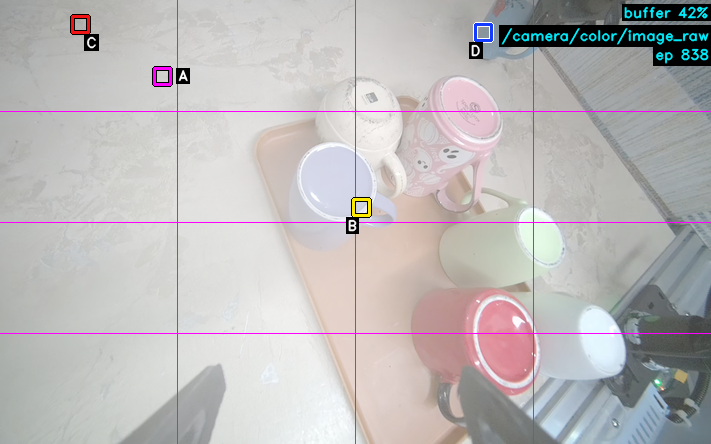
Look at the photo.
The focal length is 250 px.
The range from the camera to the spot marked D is 444mm.
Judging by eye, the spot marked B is 220mm from the camera.
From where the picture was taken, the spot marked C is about 305mm away.
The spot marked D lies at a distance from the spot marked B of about 442mm.
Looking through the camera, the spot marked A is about 309mm away.
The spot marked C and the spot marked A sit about 115mm from each other.
